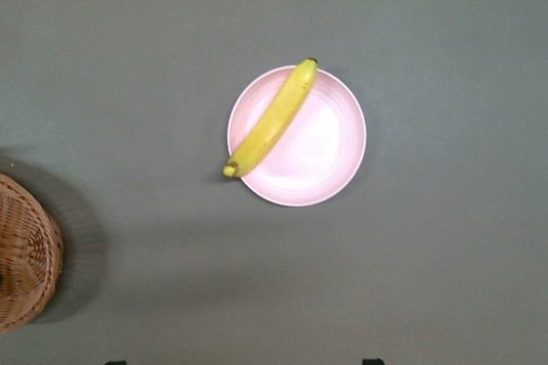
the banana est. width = 3.7 cm
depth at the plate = 57.8 cm
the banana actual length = 19.1 cm
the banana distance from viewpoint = 52.8 cm
